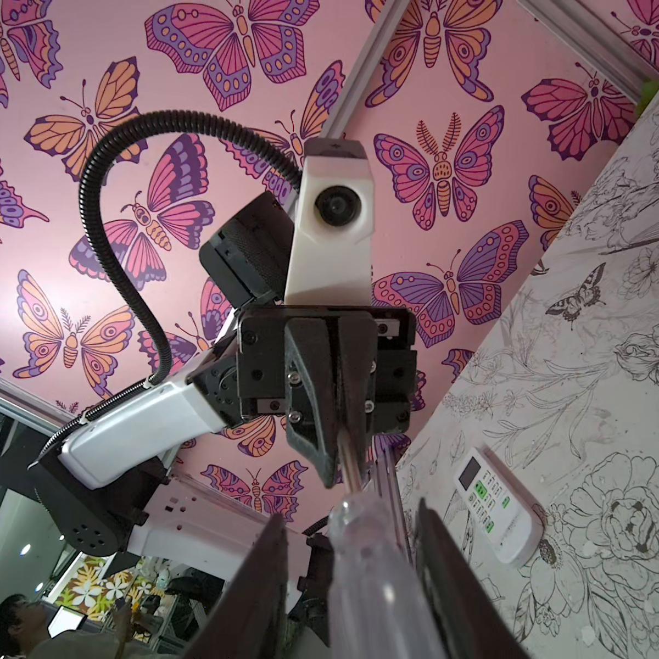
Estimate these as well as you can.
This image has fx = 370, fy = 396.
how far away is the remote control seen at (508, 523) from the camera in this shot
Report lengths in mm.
approx. 381 mm
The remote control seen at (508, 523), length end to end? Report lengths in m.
approx. 0.132 m
